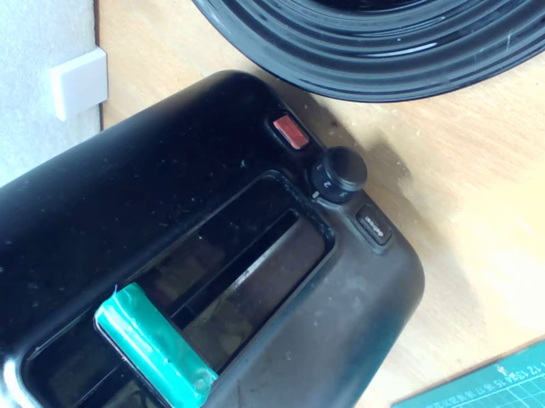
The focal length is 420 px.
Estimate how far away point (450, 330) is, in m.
0.369
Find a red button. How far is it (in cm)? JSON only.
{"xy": [285, 125], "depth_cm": 28.7}
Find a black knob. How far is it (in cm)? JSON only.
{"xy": [338, 171], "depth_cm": 26.7}
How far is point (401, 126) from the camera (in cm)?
29.1
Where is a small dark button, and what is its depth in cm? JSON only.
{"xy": [374, 221], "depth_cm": 28.9}
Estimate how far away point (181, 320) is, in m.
0.199
